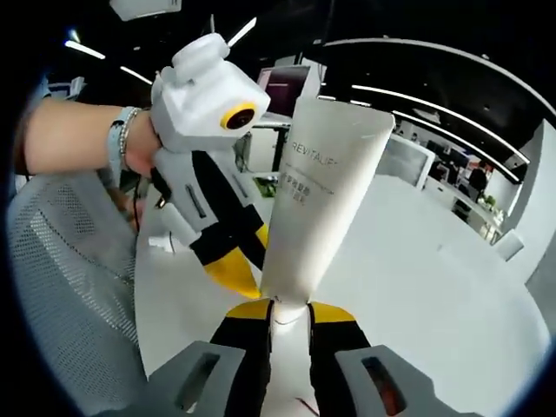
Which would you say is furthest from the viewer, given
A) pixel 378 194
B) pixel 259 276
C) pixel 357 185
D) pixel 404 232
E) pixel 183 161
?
pixel 378 194

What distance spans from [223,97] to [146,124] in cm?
7.9

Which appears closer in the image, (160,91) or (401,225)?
(160,91)

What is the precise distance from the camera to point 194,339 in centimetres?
12.7

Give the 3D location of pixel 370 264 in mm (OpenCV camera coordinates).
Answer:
(130, 75, 266)

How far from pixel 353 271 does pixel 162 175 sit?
10.04 inches

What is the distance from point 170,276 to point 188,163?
14.2 cm

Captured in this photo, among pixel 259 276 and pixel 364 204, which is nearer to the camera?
pixel 259 276

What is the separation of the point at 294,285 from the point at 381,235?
308 mm

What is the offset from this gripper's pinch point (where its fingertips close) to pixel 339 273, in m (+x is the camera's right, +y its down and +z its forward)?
(0.058, 0.022, 0.113)

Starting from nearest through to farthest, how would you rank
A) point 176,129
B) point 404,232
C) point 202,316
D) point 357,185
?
point 357,185
point 176,129
point 202,316
point 404,232

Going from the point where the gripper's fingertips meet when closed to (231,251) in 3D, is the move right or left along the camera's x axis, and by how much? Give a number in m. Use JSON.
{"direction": "left", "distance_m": 0.052}

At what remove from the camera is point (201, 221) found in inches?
4.41

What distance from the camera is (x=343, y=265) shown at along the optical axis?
0.254 meters

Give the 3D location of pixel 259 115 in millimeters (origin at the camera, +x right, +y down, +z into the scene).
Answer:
(-23, -77, 122)

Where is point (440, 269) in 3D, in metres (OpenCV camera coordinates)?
(0.321, 0.112, 0.281)

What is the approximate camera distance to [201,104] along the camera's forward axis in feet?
0.277

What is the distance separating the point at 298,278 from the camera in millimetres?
99

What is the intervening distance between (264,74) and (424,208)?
0.916 metres

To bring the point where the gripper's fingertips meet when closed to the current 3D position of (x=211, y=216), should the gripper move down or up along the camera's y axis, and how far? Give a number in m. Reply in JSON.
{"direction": "up", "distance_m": 0.056}

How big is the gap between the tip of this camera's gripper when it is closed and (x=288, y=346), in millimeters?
71

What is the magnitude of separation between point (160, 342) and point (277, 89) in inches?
32.51

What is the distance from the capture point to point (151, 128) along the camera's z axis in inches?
4.01

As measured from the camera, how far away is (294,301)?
0.334 feet

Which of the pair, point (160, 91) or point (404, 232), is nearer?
point (160, 91)

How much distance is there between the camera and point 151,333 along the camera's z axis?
4.44 inches

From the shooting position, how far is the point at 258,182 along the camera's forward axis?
440 mm
